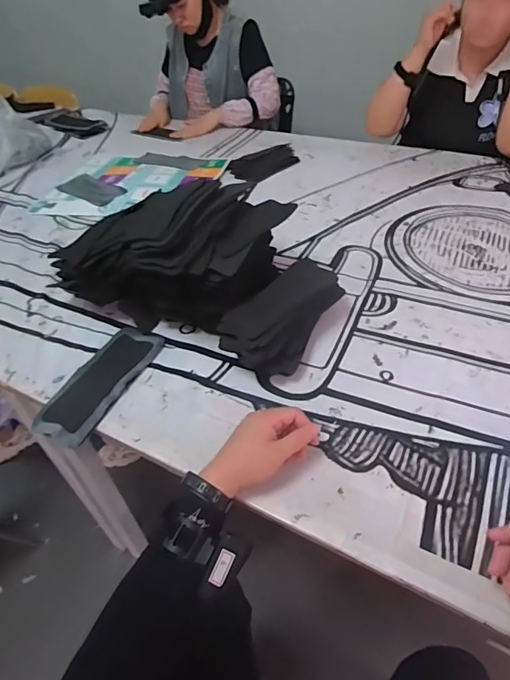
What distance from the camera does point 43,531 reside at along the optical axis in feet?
4.659

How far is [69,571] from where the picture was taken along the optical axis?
1428mm

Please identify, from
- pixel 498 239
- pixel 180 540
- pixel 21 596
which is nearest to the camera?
pixel 180 540

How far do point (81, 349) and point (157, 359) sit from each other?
0.145 m

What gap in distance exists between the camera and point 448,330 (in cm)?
72.1

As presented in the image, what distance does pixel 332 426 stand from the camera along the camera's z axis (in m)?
0.601

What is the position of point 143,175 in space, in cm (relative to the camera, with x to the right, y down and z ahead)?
(-32.9, -48.6, 126.1)

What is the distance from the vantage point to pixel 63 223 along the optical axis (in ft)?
3.663

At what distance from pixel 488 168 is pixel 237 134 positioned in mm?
820

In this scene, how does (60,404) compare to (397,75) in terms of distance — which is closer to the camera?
(60,404)

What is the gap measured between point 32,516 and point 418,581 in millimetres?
1421

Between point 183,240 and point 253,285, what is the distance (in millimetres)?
151

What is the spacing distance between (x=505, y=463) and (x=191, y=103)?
66.75 inches

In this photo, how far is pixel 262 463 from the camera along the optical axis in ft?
1.679

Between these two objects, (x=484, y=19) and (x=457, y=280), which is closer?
(x=457, y=280)

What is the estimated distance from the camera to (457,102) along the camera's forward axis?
1.354 meters

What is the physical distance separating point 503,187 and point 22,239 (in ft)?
4.071

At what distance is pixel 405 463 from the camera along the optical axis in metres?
0.552

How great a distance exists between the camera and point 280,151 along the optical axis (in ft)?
4.432

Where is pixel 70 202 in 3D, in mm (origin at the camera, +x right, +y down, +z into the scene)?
(-523, -389, 1211)

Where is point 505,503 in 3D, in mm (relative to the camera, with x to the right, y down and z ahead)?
(298, 195, 509)

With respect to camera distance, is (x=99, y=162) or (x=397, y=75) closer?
(x=397, y=75)

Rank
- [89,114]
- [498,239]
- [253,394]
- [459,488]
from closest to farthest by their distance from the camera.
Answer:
[459,488] → [253,394] → [498,239] → [89,114]
